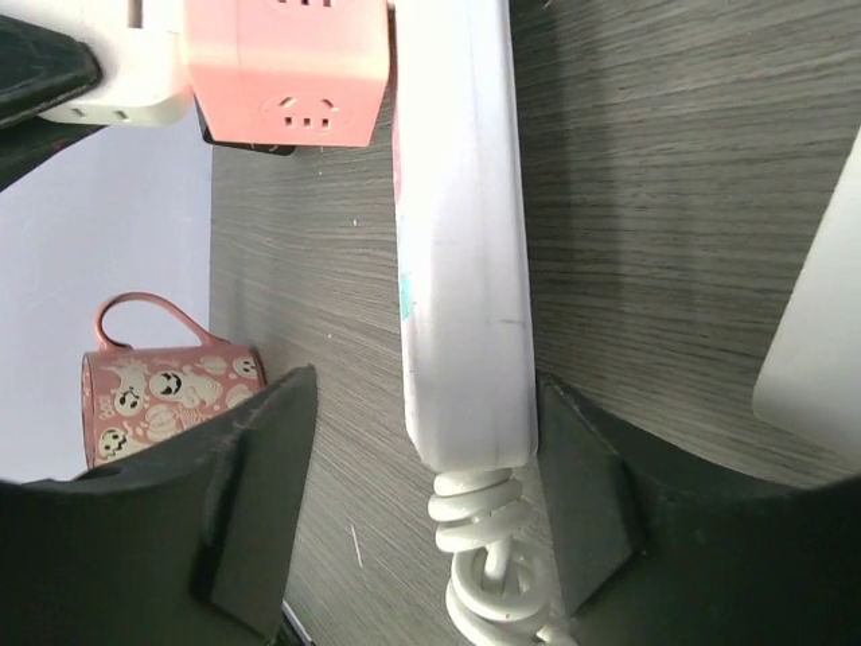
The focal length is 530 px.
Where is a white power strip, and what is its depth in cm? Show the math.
Position in the image: (458, 242)
Edge pixels: (401, 330), (531, 318)
Apparent span = sqrt((531 - 401)**2 + (330 - 318)**2) = 131 px
Actual span ~ 3.4 cm
Distance = focal length * actual span / apparent span = 530 * 3.4 / 131 = 13.8 cm
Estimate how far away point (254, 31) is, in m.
0.14
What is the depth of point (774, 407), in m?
0.09
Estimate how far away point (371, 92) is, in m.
0.16
